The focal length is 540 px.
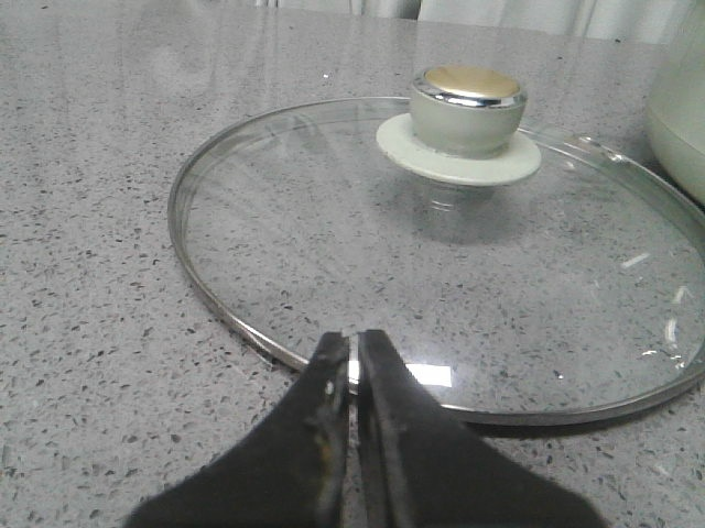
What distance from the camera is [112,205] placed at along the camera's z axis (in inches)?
9.38

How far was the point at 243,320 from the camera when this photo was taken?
0.593ft

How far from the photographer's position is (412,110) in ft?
0.756

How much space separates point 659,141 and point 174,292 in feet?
0.787

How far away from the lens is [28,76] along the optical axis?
0.352 meters

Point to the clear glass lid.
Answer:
(441, 265)

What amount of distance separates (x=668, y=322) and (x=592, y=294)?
2.8 cm

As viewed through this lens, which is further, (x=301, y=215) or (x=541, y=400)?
(x=301, y=215)

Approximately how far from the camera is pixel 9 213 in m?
0.226

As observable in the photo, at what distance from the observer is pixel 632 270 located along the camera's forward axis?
233 mm

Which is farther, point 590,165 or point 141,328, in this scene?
point 590,165

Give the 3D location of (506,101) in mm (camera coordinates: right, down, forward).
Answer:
(61, -56, 216)

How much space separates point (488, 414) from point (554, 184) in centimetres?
17.2

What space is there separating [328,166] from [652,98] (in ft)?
0.570

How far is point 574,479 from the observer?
0.149m

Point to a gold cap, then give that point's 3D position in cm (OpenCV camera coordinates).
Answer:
(468, 108), at (4.5, -5.2, 21.2)

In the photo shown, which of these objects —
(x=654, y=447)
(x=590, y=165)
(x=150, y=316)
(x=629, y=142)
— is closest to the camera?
(x=654, y=447)

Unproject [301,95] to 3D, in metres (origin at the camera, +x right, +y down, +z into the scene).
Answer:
(-0.036, -0.100, 0.371)

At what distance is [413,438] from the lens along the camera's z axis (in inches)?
2.79
